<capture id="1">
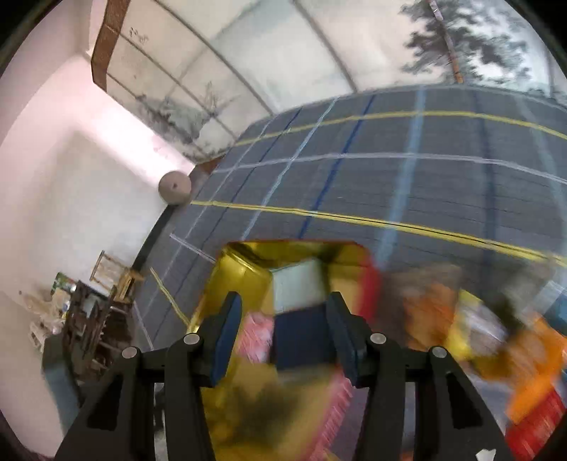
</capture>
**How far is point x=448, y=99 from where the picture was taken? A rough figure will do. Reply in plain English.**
Seen from the camera, point x=448, y=99 lies at a depth of 23 cm.

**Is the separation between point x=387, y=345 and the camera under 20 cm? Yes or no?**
yes

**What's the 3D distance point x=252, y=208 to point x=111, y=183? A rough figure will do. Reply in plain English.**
The straight-line distance between point x=252, y=208 and point x=111, y=183 is 250 cm.

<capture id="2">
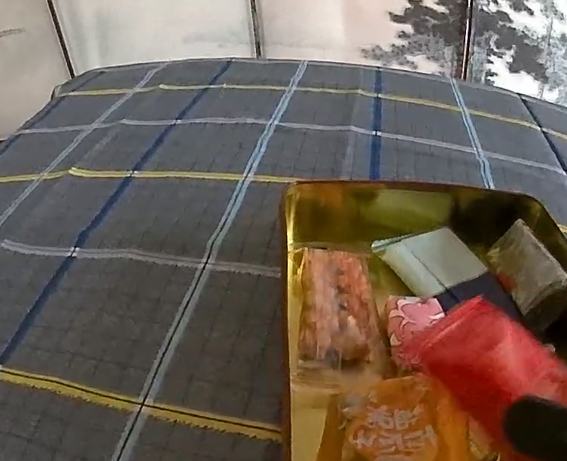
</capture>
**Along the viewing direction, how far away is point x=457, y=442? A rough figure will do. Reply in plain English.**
The distance between the lens and point x=457, y=442 is 18 cm.

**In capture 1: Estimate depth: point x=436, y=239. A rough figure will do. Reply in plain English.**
The camera depth at point x=436, y=239 is 16 cm.

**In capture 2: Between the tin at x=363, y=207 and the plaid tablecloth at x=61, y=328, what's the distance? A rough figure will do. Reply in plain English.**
The 3D distance between the tin at x=363, y=207 and the plaid tablecloth at x=61, y=328 comes to 21 cm.

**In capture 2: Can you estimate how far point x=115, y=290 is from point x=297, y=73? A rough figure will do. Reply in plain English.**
The segment joining point x=297, y=73 and point x=115, y=290 has a length of 43 cm.

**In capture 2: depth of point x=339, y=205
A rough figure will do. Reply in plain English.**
The photo places point x=339, y=205 at a depth of 30 cm.

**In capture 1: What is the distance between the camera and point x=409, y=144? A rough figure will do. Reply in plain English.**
From where the picture was taken, point x=409, y=144 is about 23 cm away.

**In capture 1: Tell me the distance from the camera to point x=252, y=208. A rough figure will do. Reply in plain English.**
In camera coordinates, point x=252, y=208 has a depth of 34 cm.

